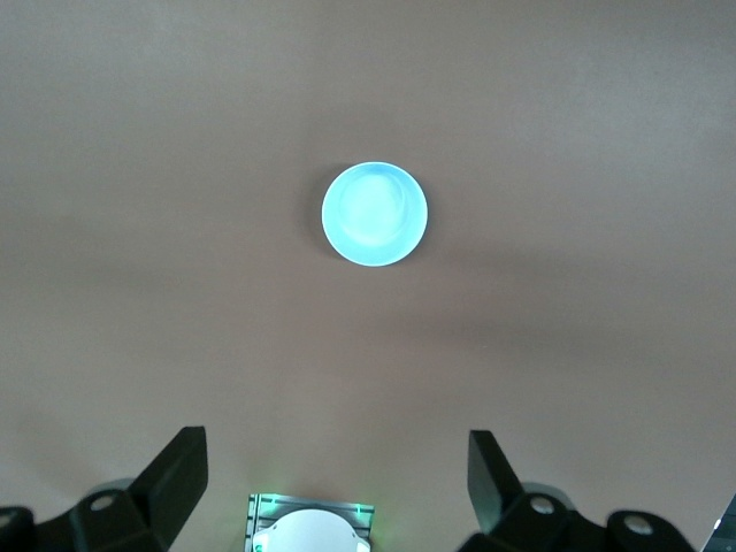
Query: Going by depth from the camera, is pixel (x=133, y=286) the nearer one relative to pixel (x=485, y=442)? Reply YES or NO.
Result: NO.
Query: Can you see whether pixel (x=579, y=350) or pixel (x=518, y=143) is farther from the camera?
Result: pixel (x=579, y=350)
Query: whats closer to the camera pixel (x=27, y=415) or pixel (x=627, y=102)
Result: pixel (x=627, y=102)
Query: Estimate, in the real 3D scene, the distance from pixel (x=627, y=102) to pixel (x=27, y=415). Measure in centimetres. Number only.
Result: 88.9
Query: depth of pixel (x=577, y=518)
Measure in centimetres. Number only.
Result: 10.5
